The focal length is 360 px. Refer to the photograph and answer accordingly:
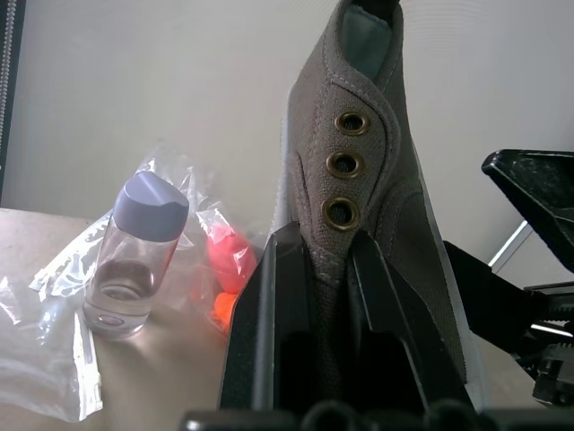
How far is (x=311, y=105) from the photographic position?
0.305ft

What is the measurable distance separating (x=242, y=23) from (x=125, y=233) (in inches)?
16.13

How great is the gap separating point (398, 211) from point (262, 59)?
0.531 m

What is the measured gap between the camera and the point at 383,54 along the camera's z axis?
10.4cm

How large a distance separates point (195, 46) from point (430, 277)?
53.7cm

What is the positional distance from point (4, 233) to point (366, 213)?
38.5 cm

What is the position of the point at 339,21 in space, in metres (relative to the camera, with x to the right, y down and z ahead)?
(0.015, -0.058, 0.104)

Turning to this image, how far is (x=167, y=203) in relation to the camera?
257 millimetres

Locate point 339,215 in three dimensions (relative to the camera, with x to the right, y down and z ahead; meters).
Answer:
(0.011, 0.000, 0.078)

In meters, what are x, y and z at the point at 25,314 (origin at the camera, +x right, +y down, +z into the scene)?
(-0.197, 0.074, 0.261)

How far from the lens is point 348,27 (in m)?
0.104

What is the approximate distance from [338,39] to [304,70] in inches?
0.50

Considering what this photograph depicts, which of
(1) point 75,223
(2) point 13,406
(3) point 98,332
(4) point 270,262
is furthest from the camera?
(1) point 75,223

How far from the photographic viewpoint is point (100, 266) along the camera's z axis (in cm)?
25.9

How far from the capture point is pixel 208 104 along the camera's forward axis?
567 millimetres

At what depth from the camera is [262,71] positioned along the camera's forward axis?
1.867ft

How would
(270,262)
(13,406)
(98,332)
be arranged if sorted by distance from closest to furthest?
(270,262) < (13,406) < (98,332)

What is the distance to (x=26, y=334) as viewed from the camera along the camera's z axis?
250 millimetres

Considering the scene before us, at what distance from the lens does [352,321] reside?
67mm

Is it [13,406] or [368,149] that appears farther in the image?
[13,406]

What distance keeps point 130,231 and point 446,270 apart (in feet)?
0.732

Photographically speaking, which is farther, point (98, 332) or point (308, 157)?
point (98, 332)

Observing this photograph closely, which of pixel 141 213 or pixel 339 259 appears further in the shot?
pixel 141 213
